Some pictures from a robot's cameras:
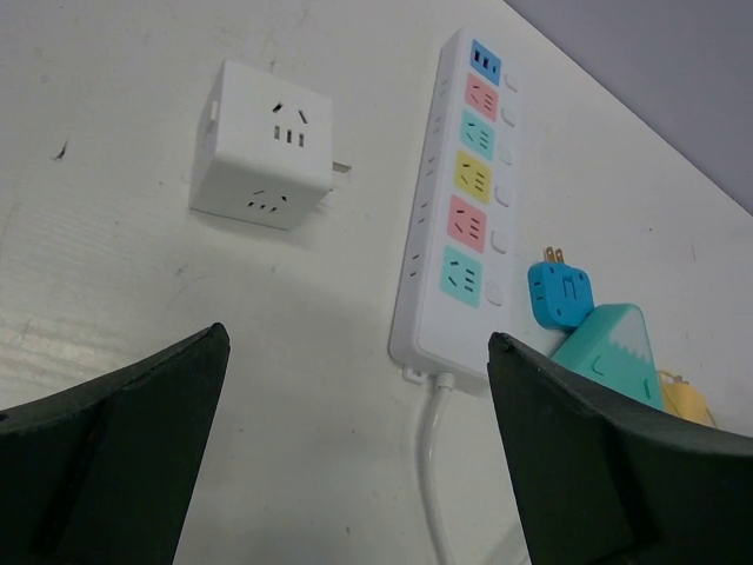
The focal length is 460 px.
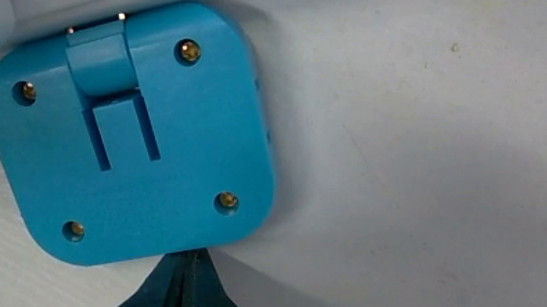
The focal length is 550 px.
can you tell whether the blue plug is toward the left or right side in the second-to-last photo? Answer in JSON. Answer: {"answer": "right"}
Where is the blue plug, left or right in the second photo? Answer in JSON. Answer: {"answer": "left"}
